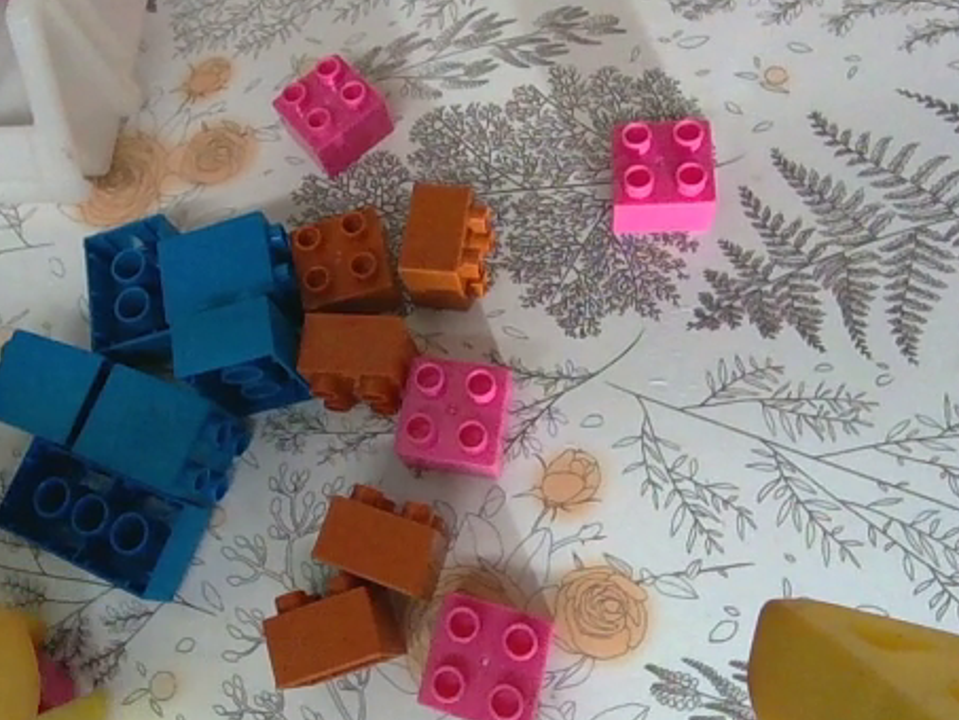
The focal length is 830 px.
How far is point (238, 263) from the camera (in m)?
0.273
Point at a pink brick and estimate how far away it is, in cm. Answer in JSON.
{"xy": [331, 111], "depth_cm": 30.4}
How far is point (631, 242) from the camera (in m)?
0.281
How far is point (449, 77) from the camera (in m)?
0.321
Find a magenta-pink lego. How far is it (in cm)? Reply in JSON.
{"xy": [661, 162], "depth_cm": 26.7}
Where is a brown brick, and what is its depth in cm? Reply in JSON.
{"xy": [380, 543], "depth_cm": 23.2}
